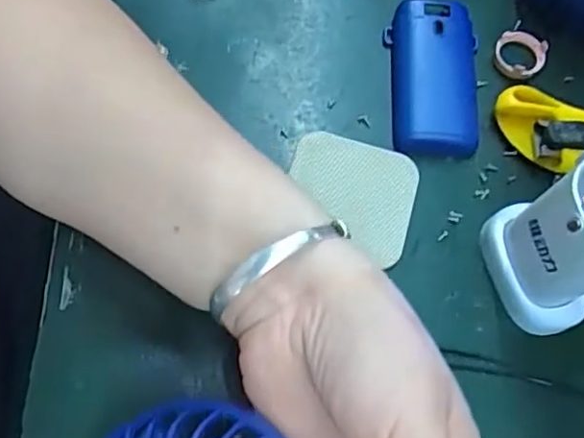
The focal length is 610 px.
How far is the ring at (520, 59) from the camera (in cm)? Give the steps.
Endpoints: (493, 56), (547, 56)
Actual span: about 3.0 cm
Span in pixels = 547 - 493 = 54 px
Distance from the camera = focal length * actual span / span in pixels = 610 * 3.0 / 54 = 33.9 cm
